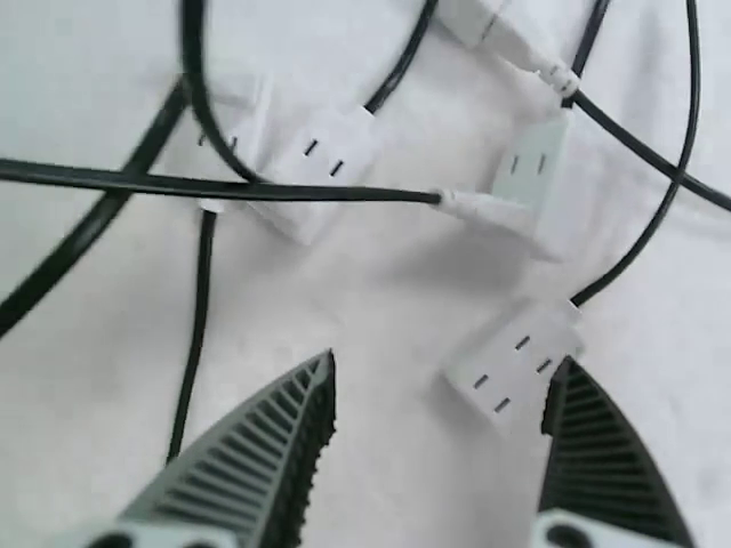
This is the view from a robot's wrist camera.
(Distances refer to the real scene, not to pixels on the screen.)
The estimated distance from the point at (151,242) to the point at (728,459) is 272 millimeters.
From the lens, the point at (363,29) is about 219 millimeters away.
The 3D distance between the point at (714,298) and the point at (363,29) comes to 193 millimeters.
